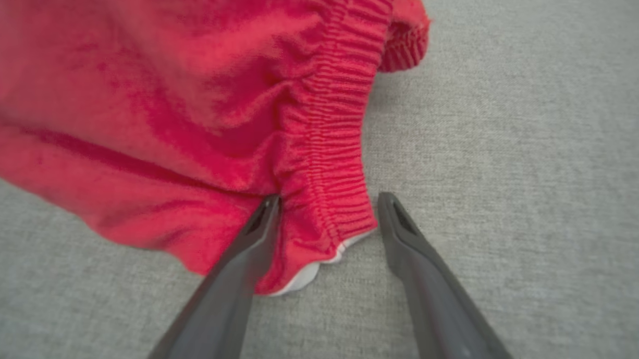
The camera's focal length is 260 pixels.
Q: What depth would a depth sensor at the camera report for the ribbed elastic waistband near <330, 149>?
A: Roughly 87 mm from the viewpoint.
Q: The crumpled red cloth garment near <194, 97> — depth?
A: Close to 85 mm.
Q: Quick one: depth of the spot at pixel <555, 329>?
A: Somewhere near 73 mm.
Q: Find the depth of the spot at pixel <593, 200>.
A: The spot at pixel <593, 200> sits about 92 mm away.
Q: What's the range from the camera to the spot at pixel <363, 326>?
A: 78 mm from the camera.
